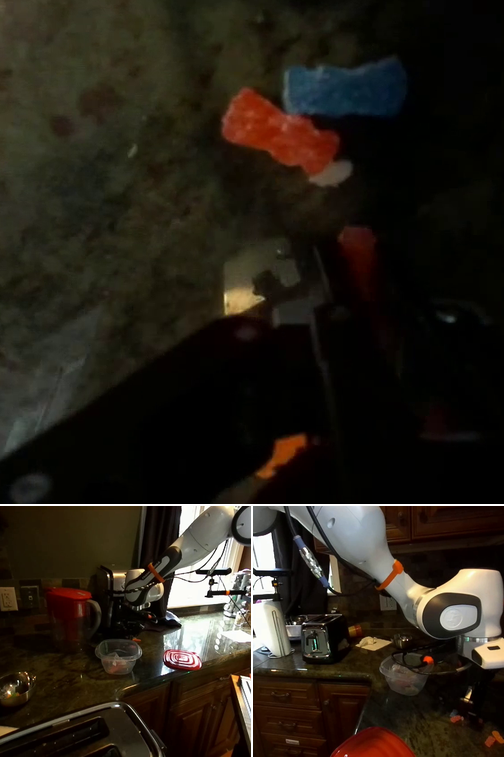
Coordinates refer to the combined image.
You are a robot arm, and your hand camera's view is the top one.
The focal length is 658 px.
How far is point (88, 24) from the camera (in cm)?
15.4
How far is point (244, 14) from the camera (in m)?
0.15
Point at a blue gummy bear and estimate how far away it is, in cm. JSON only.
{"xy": [348, 89], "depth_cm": 15.9}
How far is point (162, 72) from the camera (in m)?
0.16
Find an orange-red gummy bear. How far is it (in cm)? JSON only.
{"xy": [273, 129], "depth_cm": 15.9}
